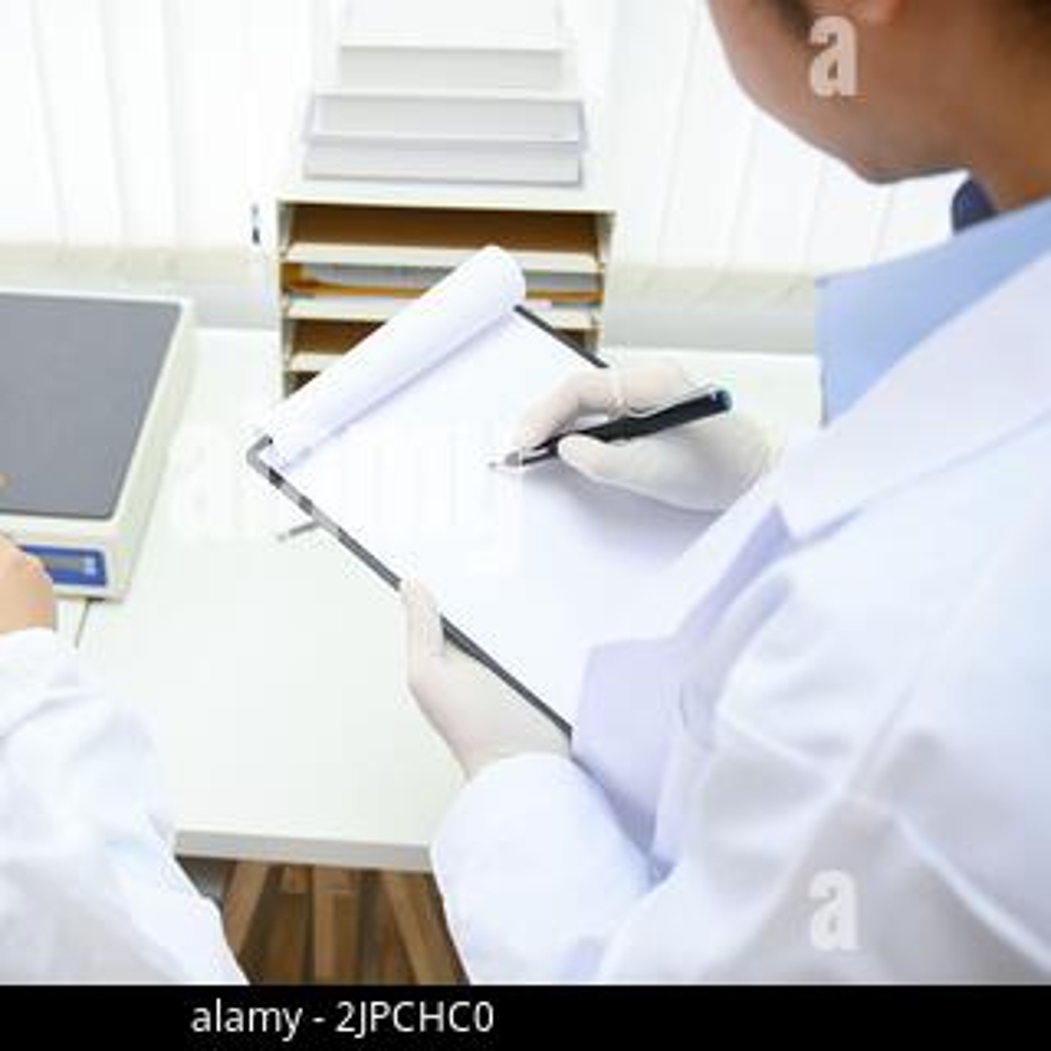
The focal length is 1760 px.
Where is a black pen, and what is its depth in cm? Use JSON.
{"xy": [632, 425], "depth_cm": 103.8}
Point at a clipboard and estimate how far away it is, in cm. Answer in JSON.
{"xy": [471, 507], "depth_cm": 105.7}
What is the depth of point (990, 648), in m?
0.684
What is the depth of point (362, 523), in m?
1.049
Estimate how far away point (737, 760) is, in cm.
73.2
